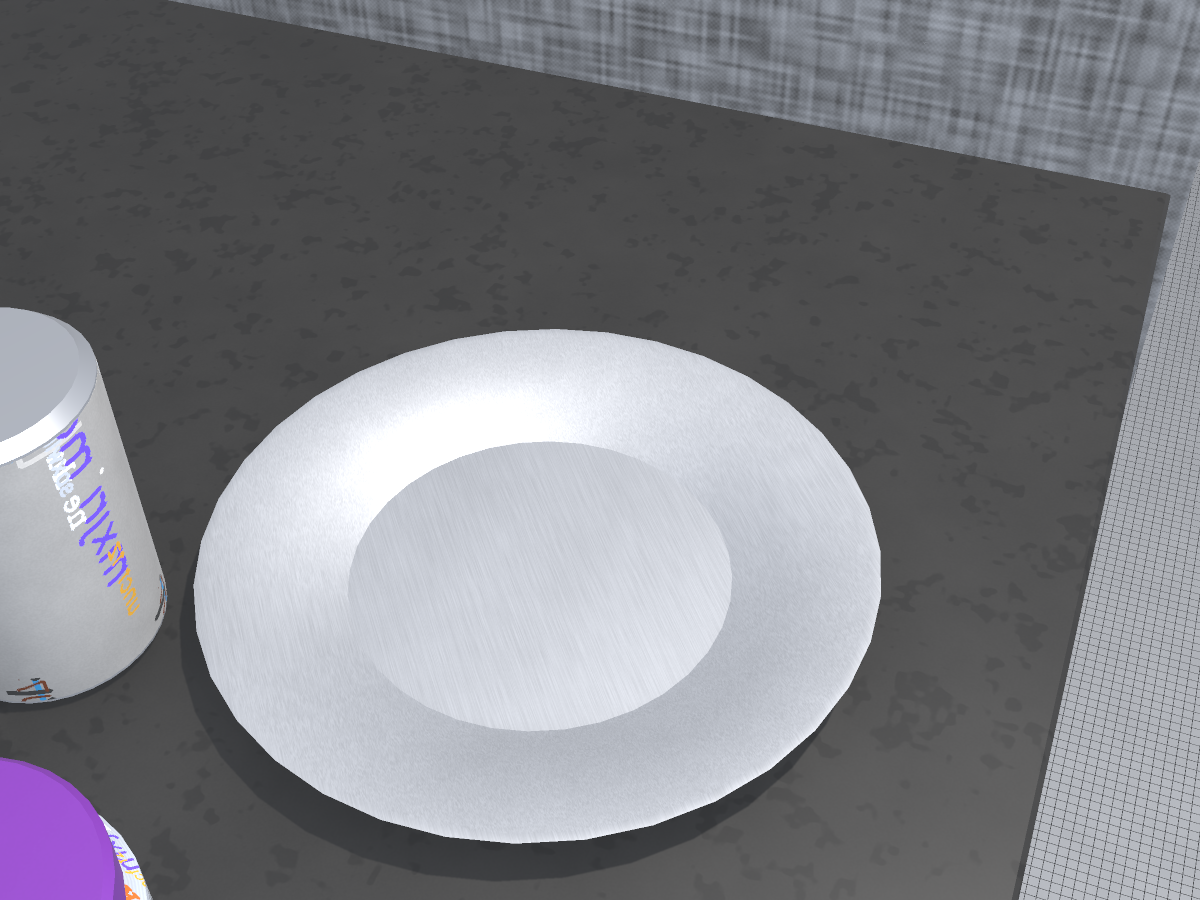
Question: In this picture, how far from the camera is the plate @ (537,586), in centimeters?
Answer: roughly 53 centimetres

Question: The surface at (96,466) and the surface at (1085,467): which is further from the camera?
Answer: the surface at (1085,467)

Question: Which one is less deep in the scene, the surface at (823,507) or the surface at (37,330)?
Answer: the surface at (37,330)

